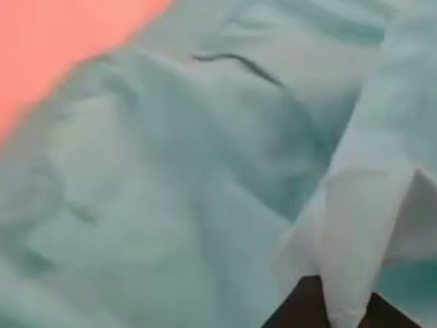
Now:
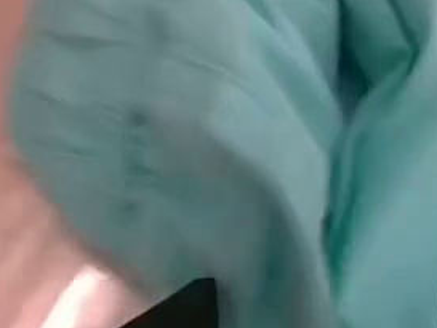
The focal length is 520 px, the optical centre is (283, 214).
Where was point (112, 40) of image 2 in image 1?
out of view
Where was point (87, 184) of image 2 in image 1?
out of view
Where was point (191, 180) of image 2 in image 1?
out of view
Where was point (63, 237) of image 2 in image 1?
out of view
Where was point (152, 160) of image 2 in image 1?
out of view
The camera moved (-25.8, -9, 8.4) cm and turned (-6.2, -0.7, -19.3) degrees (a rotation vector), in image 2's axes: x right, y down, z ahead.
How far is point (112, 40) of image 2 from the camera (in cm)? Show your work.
In image 1: out of view, so can't triangulate
Depth ≈ 15.3 cm
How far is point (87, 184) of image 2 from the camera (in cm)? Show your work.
In image 1: out of view, so can't triangulate
Depth ≈ 15.0 cm
